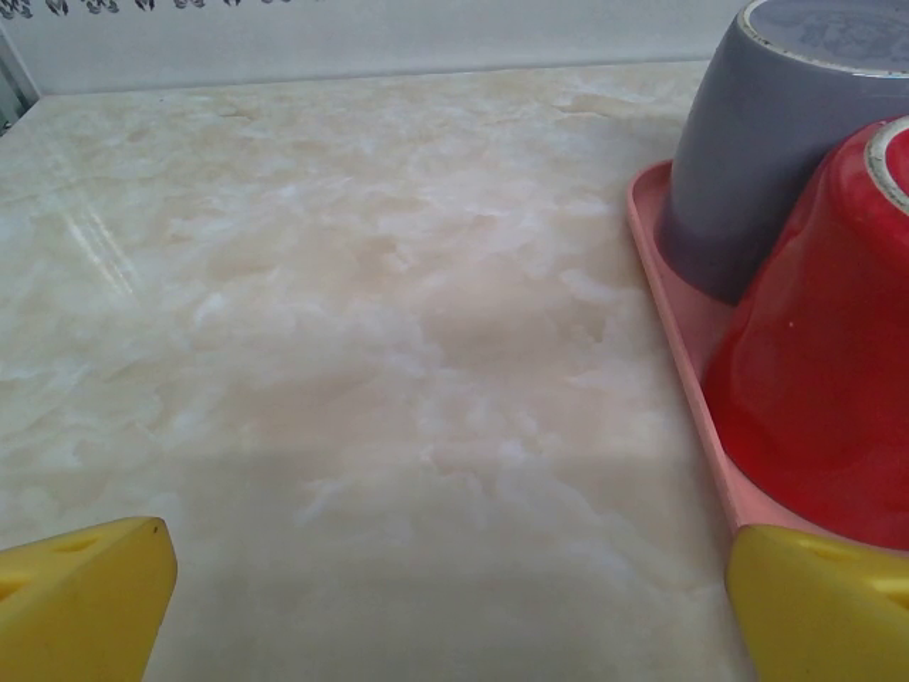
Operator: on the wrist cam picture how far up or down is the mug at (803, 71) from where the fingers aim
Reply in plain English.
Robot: It's 0.073 meters up.
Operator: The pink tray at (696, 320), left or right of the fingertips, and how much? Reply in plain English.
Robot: For the pink tray at (696, 320): 0.094 meters right.
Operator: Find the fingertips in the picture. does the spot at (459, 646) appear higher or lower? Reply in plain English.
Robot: The spot at (459, 646) is lower in the picture.
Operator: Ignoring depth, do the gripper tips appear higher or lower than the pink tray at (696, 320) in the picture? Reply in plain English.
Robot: In the picture, the gripper tips appear lower than the pink tray at (696, 320).
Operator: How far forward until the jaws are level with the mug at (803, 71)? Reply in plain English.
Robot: I'd say 0.110 meters.
